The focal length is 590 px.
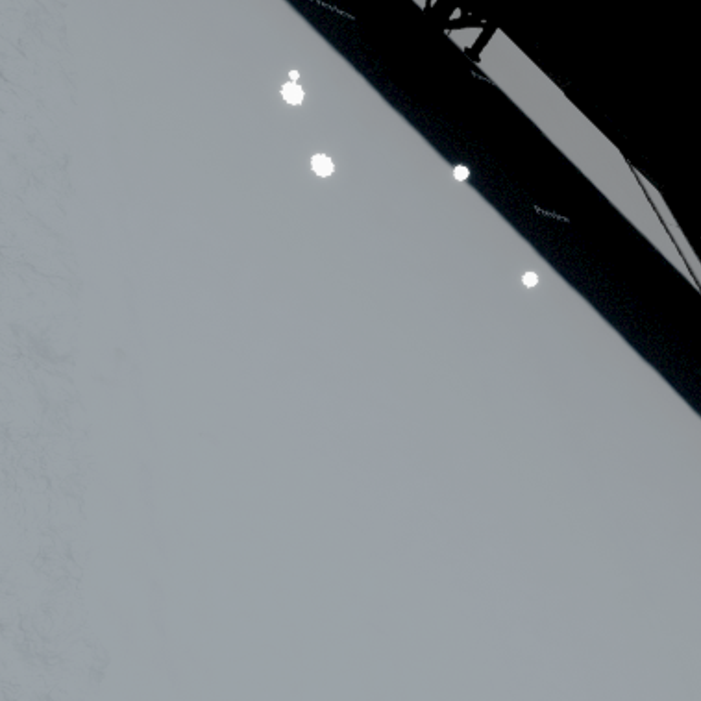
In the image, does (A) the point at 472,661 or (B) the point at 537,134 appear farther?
(B) the point at 537,134

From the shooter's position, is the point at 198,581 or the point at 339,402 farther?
the point at 339,402

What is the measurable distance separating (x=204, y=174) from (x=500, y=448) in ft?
10.3

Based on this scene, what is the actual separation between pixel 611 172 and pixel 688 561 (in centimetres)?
646

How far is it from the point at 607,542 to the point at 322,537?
2.63 meters

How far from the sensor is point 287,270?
465 centimetres

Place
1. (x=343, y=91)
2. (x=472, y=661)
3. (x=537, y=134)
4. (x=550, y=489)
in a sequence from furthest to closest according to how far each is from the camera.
1. (x=537, y=134)
2. (x=343, y=91)
3. (x=550, y=489)
4. (x=472, y=661)

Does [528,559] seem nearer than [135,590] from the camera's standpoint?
No

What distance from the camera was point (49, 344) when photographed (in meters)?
3.36

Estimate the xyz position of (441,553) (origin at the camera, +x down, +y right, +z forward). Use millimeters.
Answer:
(1374, 616, 3827)

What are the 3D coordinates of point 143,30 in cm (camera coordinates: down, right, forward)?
(-267, -173, 543)

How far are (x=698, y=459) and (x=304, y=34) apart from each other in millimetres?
6284

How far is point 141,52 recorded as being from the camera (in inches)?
207

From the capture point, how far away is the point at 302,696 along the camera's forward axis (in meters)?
2.93

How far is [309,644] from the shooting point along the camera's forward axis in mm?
3116

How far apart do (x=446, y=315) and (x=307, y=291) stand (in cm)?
137

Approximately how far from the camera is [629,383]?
6.22m

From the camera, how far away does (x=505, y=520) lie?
4.28 meters

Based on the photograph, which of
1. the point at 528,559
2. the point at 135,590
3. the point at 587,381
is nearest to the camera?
the point at 135,590

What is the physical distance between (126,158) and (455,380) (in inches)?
117

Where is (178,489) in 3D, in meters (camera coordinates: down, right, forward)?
(0.78, -0.94, 3.27)

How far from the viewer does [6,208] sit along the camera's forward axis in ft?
12.1

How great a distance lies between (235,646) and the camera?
294cm
